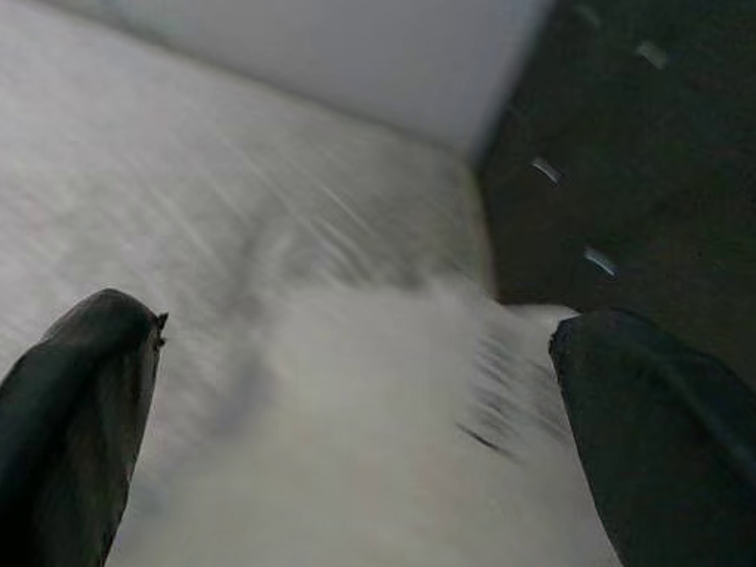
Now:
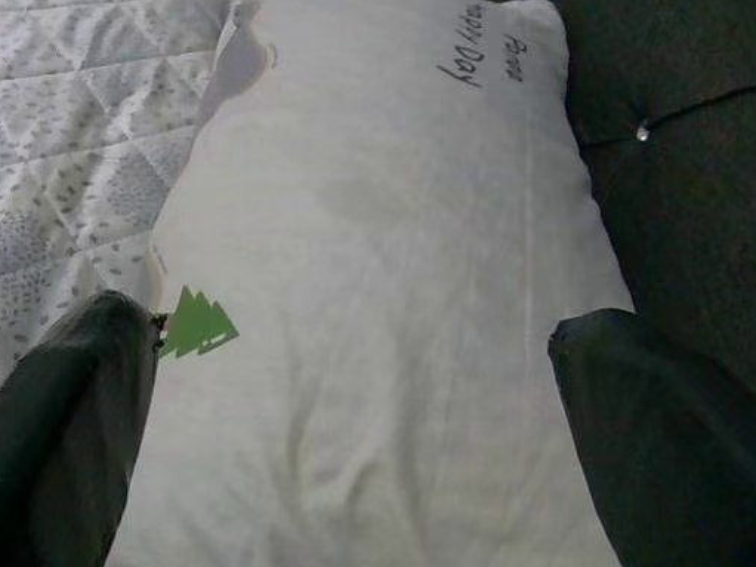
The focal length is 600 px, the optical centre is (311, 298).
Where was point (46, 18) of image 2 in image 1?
hidden
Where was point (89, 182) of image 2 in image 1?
hidden
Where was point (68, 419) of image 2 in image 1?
on the gripper
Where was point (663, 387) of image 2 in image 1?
on the gripper
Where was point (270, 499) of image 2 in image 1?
out of view
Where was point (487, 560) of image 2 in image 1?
out of view
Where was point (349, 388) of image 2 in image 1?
out of view
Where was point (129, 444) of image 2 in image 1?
on the gripper
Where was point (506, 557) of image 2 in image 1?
out of view
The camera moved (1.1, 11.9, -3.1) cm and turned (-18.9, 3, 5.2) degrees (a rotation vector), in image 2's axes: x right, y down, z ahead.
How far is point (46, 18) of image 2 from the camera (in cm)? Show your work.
Same point in image 1: hidden, so can't triangulate
Depth ≈ 61.0 cm
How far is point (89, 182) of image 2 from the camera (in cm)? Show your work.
Same point in image 1: hidden, so can't triangulate
Depth ≈ 50.8 cm
